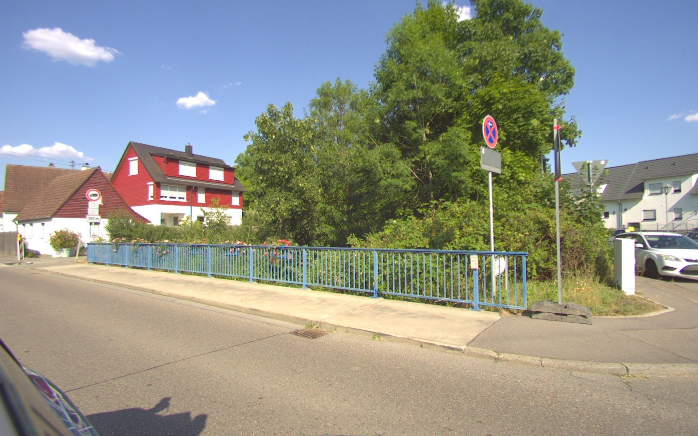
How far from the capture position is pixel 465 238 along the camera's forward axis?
8.50 metres

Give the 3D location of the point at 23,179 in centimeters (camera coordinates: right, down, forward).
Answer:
(-3868, -436, 4379)

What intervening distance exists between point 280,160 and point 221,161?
102ft

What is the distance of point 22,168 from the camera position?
44641 millimetres

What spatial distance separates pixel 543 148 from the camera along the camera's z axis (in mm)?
12841

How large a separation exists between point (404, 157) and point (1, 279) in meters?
15.7

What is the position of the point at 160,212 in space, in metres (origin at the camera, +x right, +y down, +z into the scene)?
(-17.43, -0.37, 34.64)

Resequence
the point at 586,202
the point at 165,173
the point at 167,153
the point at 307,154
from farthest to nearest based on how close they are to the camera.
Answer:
the point at 167,153 > the point at 165,173 > the point at 307,154 > the point at 586,202

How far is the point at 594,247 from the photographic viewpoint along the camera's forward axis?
314 inches

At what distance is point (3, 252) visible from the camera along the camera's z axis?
93.9 feet

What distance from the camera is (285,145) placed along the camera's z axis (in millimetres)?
17719

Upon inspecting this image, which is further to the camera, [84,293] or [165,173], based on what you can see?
[165,173]

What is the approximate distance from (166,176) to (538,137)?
1313 inches

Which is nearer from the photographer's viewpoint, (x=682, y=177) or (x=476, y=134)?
(x=476, y=134)

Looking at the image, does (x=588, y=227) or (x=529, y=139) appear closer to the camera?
(x=588, y=227)

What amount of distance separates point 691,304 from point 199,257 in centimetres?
1185

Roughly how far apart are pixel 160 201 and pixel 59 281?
24.3m

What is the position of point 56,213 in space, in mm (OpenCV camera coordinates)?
(-21964, -228, 27792)

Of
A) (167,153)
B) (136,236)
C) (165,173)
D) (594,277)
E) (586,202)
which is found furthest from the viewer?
(167,153)

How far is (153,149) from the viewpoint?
124 ft

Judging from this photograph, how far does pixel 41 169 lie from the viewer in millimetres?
45815

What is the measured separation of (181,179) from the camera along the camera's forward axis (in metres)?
36.9

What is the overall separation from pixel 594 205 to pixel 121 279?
13668 millimetres
